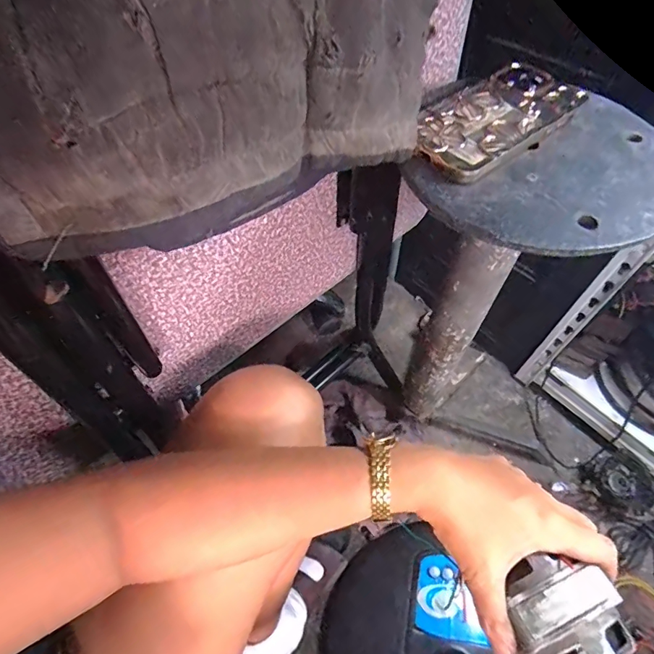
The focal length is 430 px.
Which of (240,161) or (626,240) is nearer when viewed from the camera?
(240,161)

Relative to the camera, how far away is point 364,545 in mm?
691

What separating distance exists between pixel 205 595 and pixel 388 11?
16.04 inches

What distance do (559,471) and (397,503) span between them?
1.972 feet

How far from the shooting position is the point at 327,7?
0.204 metres

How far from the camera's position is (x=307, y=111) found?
229 millimetres

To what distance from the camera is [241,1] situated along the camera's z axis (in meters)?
0.178

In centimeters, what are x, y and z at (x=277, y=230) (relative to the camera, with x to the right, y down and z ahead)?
(-4.8, -9.4, 41.6)

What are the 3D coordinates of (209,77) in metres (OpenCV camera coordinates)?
(-0.049, -0.103, 0.178)

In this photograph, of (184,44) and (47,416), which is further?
(47,416)

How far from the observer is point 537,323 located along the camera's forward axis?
807mm

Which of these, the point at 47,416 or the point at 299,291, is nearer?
the point at 47,416

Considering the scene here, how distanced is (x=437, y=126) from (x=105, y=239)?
0.263 meters

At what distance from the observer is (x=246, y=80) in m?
0.189

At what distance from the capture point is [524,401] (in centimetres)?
82.1

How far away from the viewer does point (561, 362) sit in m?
0.774

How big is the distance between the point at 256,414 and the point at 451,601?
46.9cm

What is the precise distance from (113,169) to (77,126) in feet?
0.062

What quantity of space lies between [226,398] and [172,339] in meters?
0.090

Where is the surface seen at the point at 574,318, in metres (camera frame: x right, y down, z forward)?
(0.380, -0.013, 0.658)

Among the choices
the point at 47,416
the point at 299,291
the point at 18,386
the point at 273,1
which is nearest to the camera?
the point at 273,1

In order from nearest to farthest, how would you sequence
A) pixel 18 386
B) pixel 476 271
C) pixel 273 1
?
pixel 273 1 → pixel 18 386 → pixel 476 271

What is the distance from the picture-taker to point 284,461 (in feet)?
1.017
